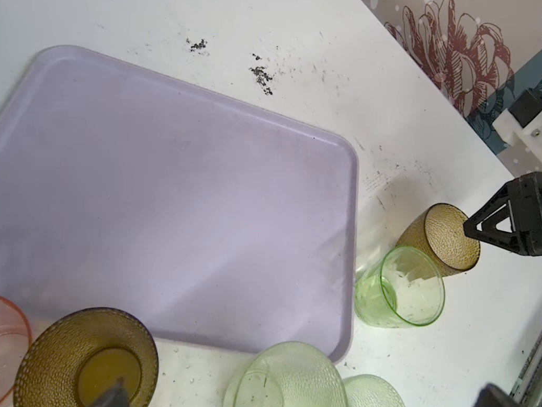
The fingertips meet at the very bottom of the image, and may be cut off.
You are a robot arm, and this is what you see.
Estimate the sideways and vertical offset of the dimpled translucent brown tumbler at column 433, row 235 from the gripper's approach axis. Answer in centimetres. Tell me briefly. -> Go 14.5 cm to the right and 11.2 cm down.
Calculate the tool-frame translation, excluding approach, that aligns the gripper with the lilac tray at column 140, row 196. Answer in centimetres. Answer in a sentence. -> It's 16.1 cm to the left and 7.3 cm down in the gripper's frame.
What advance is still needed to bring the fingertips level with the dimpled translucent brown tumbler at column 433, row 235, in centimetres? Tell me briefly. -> Around 25.7 cm to go.
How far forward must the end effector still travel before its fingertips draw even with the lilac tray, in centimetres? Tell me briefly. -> About 26.9 cm, forward only.
